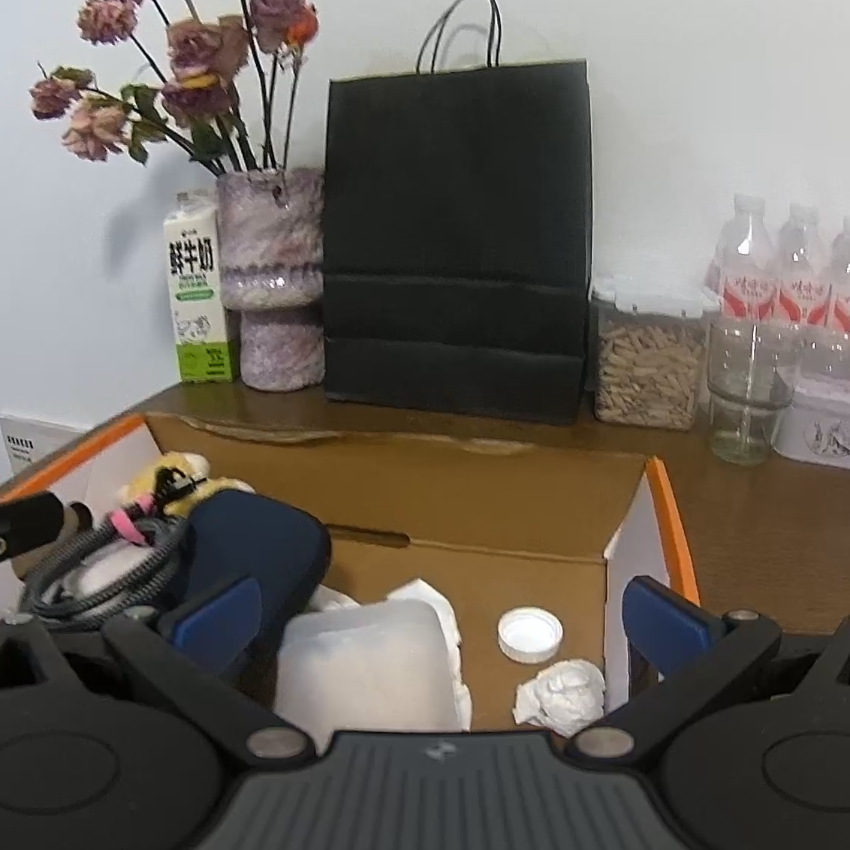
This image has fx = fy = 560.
Input: With pixel x increasing to the right, is the crumpled white paper ball @ 559,697's x-coordinate minus the image centre's x positive or negative?
Output: Positive
Input: If one person said the crumpled white paper ball @ 559,697 is left of the dark blue soft pouch @ 255,544 and another said the dark blue soft pouch @ 255,544 is left of the crumpled white paper ball @ 559,697, which claim would be right, the first claim or the second claim?
Output: The second claim
Input: Which way would a fan aimed from the dark blue soft pouch @ 255,544 at the round white bottle cap @ 531,635 push the air, right or left as seen by the camera?
Output: Right
